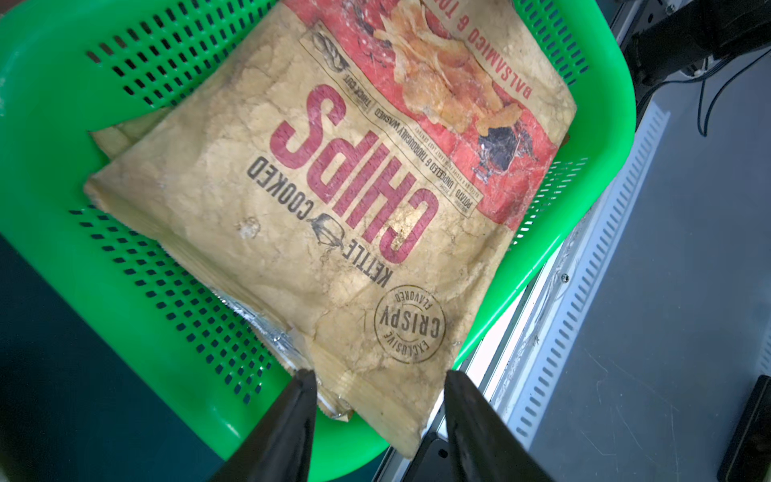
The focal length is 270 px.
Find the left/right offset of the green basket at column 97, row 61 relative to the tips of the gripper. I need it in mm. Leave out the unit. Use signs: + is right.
-148
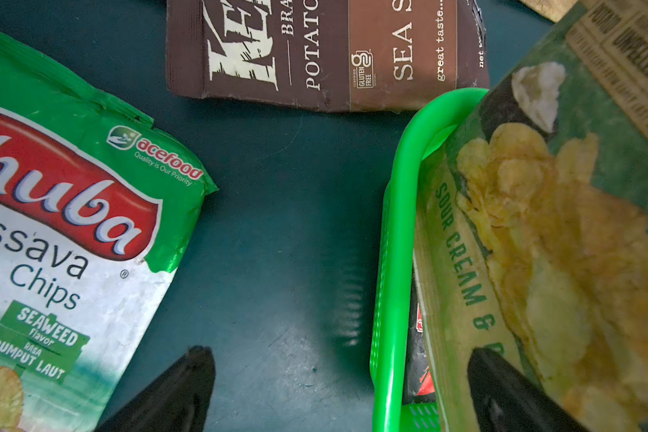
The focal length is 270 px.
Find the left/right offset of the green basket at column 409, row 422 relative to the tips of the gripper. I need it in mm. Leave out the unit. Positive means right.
53
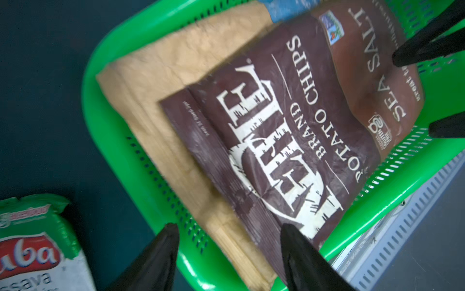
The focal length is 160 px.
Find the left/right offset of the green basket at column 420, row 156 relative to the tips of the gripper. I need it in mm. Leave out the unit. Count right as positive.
205
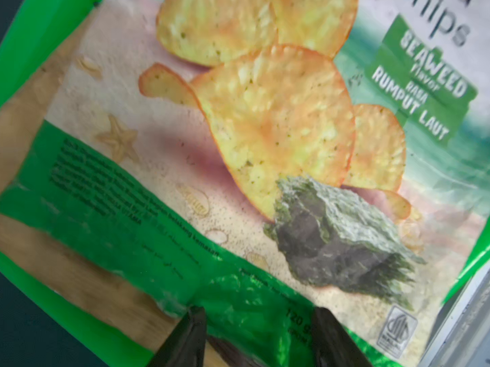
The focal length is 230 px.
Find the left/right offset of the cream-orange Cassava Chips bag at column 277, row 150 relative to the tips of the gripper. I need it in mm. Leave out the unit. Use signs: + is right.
7
